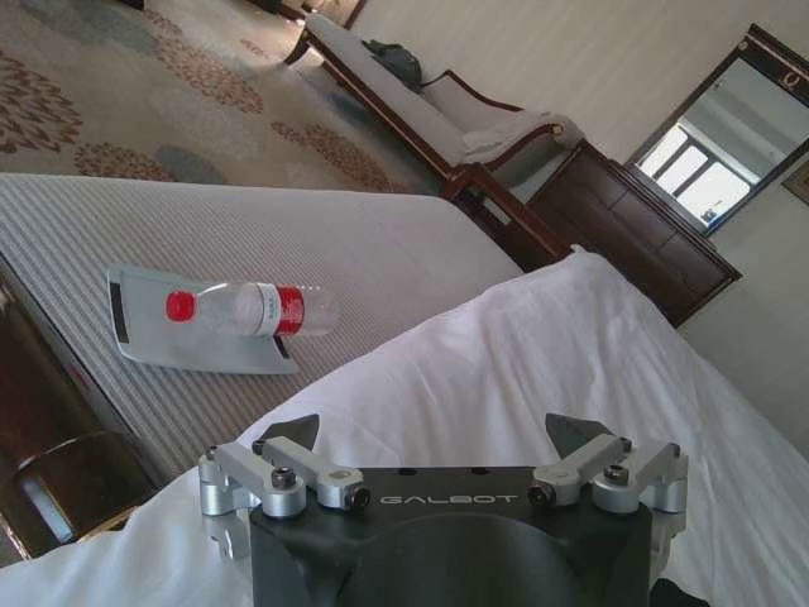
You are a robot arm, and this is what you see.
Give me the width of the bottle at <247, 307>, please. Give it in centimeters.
6.1 centimeters
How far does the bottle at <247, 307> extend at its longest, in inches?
8.3 inches
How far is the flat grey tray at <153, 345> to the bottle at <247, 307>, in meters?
0.104 meters
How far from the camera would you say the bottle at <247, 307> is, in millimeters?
556 millimeters
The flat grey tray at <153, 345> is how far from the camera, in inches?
19.3 inches
